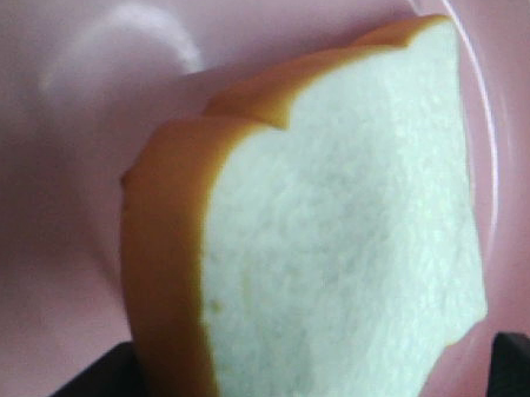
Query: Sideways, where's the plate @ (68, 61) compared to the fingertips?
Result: left: 5.6 centimetres
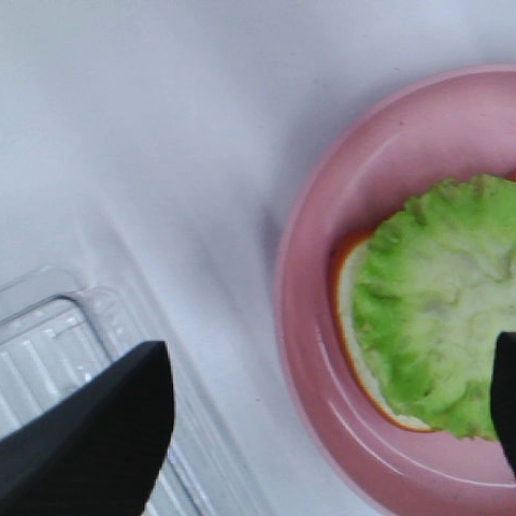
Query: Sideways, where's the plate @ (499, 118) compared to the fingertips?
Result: right: 8.1 centimetres
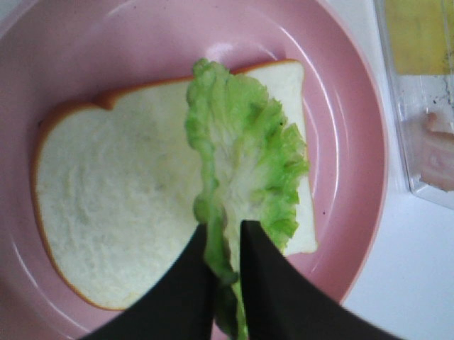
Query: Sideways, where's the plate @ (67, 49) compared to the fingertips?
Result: left: 6.2 centimetres
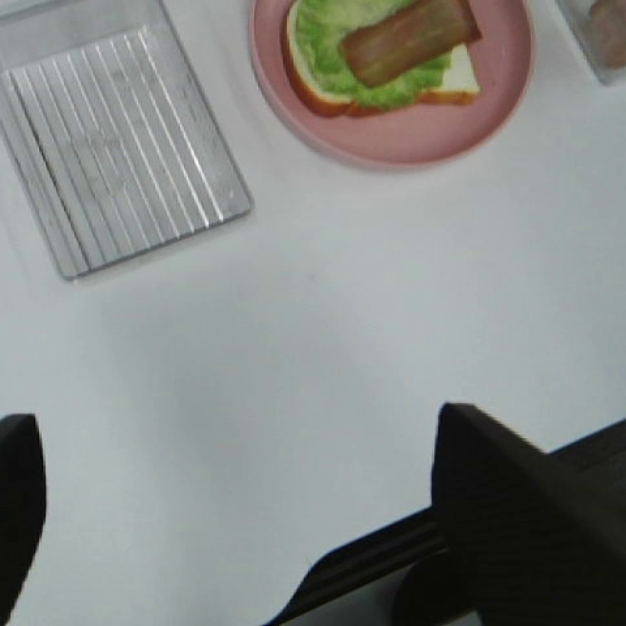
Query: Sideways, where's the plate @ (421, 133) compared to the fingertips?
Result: right: 14.4 centimetres
